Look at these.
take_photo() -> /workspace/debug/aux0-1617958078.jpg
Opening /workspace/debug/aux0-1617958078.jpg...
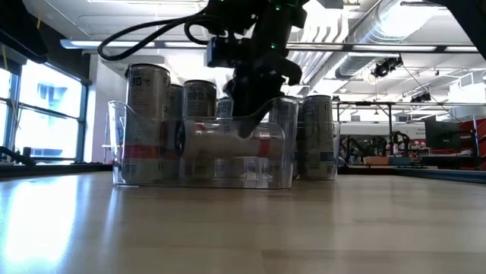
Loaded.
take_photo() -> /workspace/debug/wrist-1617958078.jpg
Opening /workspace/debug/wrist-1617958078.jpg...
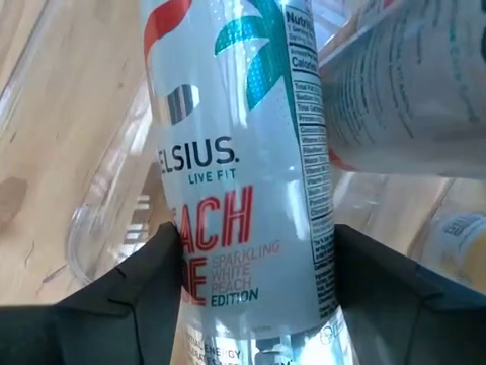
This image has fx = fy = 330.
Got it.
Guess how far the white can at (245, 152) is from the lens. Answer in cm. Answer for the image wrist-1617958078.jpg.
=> Approximately 8.3 cm.
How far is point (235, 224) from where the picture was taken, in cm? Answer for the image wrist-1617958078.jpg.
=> Approximately 8.4 cm.
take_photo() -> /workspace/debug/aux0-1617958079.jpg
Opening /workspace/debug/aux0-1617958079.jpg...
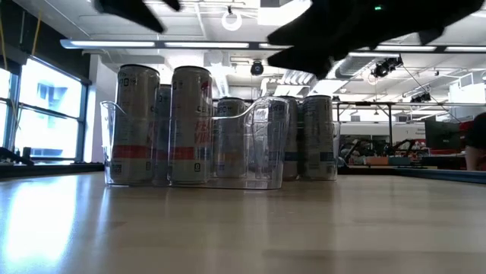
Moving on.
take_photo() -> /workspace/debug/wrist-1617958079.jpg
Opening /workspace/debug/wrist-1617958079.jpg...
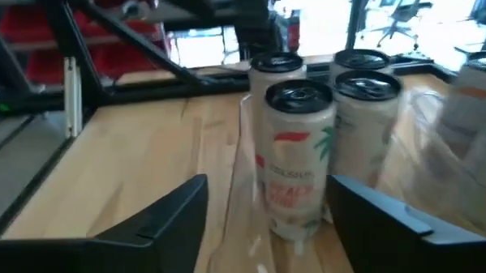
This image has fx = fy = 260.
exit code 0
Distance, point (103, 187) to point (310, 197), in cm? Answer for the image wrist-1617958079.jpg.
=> Approximately 29.3 cm.
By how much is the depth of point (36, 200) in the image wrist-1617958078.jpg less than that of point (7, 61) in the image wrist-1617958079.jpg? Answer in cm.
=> 184.4 cm.
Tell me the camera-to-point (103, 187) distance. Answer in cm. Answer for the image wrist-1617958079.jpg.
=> Approximately 37.0 cm.
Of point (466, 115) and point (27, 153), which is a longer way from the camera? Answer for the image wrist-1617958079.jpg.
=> Point (27, 153).
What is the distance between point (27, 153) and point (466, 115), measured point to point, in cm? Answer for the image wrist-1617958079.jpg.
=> Approximately 61.4 cm.
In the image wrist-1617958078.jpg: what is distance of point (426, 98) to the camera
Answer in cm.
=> Approximately 8.1 cm.
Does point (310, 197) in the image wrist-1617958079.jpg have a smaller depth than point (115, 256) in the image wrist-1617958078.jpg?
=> No.
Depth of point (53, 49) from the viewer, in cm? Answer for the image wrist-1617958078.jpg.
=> Approximately 17.0 cm.
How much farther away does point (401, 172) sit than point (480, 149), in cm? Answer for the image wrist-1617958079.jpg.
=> Approximately 15.7 cm.
